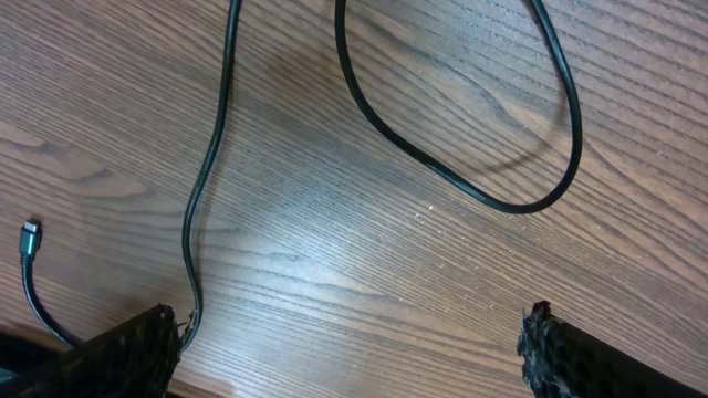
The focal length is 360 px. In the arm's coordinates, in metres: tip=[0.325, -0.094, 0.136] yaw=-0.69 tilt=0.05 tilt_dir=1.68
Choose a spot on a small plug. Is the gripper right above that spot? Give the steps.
Small plug: pixel (29, 237)
Going straight down, the gripper lands at: (362, 158)
Offset right in the picture ≈ -0.244 m
Offset up in the picture ≈ -0.065 m
Picture right, in the arm's axes = (cos(yaw), sin(yaw)) = (cos(-0.69), sin(-0.69)) = (0.771, -0.637)
Picture up, in the arm's axes = (-sin(yaw), cos(yaw)) = (0.637, 0.771)
Move = offset right × picture right + offset up × picture up = -0.244 × (0.771, -0.637) + (-0.065) × (0.637, 0.771) = (-0.230, 0.105) m
Goal = tip + move = (0.325, -0.094) + (-0.230, 0.105) = (0.095, 0.011) m
Distance to move = √((-0.230)² + 0.105²) = 0.253 m
Lined up (within 0.02 m)? 0.253 ≥ 0.02, so no
